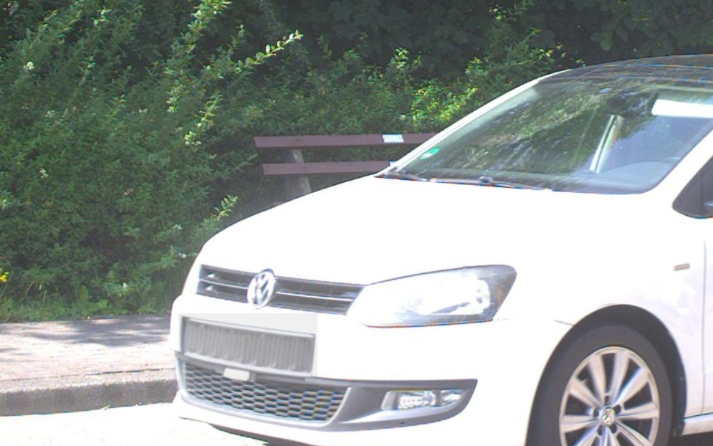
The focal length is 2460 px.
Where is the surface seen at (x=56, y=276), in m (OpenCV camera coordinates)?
(-1.41, 0.25, 11.67)

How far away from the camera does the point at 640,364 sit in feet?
25.3

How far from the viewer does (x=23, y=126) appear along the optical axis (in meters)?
11.7

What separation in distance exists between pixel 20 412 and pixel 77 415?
0.26 m

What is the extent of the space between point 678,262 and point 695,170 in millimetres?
2142

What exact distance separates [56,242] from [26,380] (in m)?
2.02

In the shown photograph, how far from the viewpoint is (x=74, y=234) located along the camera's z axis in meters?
11.7

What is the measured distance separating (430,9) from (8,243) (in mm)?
7964

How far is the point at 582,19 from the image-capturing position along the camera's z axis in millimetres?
18037

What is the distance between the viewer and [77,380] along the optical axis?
984cm

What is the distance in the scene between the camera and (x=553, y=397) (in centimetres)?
776

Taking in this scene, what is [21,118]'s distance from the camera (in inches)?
458

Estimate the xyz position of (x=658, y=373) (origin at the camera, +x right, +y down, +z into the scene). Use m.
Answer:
(0.95, 0.47, 7.70)

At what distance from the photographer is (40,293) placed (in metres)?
11.7

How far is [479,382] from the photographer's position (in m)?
7.74

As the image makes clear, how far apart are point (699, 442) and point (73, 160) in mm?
4634

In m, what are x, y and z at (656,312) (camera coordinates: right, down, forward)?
(0.95, 0.28, 7.77)
